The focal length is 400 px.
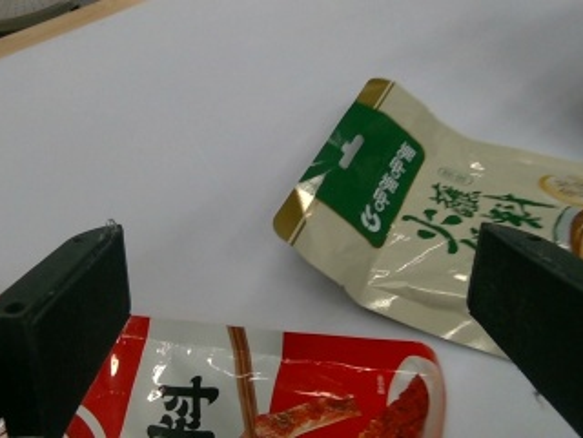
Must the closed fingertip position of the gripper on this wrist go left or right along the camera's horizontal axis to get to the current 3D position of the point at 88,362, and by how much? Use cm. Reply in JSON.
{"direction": "left", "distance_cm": 3.9}

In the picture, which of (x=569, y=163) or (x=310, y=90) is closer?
(x=569, y=163)

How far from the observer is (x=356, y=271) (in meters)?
0.173

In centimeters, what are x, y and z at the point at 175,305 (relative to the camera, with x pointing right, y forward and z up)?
(-5.3, 17.8, -4.0)

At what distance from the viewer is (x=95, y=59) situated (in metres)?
0.305

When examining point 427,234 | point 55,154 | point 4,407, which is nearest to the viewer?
point 4,407

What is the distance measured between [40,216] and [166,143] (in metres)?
0.085

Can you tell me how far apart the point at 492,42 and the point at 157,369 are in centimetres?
30.6

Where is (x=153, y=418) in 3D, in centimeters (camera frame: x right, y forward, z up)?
(-5.2, 14.4, -7.5)

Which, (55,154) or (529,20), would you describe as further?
(529,20)

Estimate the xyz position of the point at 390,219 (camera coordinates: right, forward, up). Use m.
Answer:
(0.047, 0.196, 0.000)

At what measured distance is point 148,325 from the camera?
16.4cm

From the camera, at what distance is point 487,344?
163 mm

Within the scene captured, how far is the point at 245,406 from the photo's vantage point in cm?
13.9

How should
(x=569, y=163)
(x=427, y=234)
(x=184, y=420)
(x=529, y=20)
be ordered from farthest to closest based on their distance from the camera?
(x=529, y=20) > (x=569, y=163) > (x=427, y=234) > (x=184, y=420)

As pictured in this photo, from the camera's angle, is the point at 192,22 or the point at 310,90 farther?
the point at 192,22

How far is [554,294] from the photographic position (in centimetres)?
7.6

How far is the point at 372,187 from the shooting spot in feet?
0.649

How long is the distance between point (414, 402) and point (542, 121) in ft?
0.631

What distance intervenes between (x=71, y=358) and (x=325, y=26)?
315 millimetres

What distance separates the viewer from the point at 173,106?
266 mm

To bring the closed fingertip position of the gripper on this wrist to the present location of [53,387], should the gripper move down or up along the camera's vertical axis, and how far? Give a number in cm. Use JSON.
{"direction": "down", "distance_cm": 2.1}

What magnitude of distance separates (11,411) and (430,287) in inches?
6.00

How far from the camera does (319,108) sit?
0.258m

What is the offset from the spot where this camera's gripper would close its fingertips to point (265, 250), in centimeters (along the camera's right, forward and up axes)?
(-1.2, 8.1, -0.8)

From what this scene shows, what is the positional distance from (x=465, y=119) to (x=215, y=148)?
0.498 feet

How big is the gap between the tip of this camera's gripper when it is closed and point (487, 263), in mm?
49
